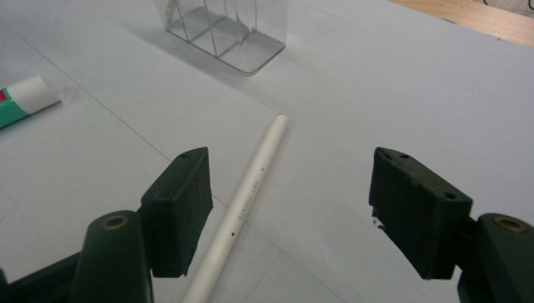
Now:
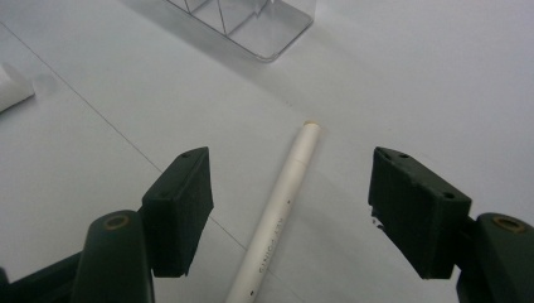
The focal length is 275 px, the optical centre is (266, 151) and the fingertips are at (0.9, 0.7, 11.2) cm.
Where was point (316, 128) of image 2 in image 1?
[285, 117]
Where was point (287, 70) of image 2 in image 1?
[264, 80]
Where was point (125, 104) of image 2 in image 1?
[135, 107]
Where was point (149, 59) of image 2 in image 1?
[155, 75]
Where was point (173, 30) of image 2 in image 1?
[175, 54]
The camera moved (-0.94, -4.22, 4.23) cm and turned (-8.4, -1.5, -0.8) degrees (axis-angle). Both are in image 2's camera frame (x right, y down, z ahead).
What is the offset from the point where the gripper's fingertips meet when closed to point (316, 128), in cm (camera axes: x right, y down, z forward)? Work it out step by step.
Match in image 1: (285, 117)
Lens distortion: small
Corrected for the turn = (285, 117) rotated by (8.4, 1.5, 0.8) degrees = (294, 75)
Disparity in y = 75 - 128 = -53 px
Pixels from centre = 75 - 151 = -76 px
Depth = (focal length * move down - pixels from centre * move ahead) / disparity = (275 * (-4.22) - (-76) * 4.23) / (-53) = (-1160.5 - (-321.48)) / (-53) = -839.02 / (-53) = 15.8 cm
Right of the camera = (x - centre x) * depth / focal length = (316 - 266) * 15.8 / 275 = 2.9 cm
Down from the camera = (y - centre y) * depth / focal length = (128 - 151) * 15.8 / 275 = -1.3 cm
Offset = (right, down, depth) - fingertips = (2.9, -1.3, 15.8) - (0.9, 0.7, 11.2) = (2.0, -2.0, 4.6) cm
Between the fingers? no
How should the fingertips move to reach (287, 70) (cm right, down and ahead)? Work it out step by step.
Match in image 1: (264, 80)
Lens distortion: small
Corrected for the turn = (264, 80) rotated by (8.4, 1.5, 0.8) degrees = (273, 35)
Disparity in y = 35 - 70 = -35 px
Pixels from centre = 35 - 151 = -116 px
Depth = (focal length * move down - pixels from centre * move ahead) / disparity = (275 * (-4.22) - (-116) * 4.23) / (-35) = (-1160.5 - (-490.68)) / (-35) = -669.82 / (-35) = 19.1 cm
Right of the camera = (x - centre x) * depth / focal length = (287 - 266) * 19.1 / 275 = 1.5 cm
Down from the camera = (y - centre y) * depth / focal length = (70 - 151) * 19.1 / 275 = -5.6 cm
Offset = (right, down, depth) - fingertips = (1.5, -5.6, 19.1) - (0.9, 0.7, 11.2) = (0.6, -6.3, 7.9) cm
Between the fingers? no
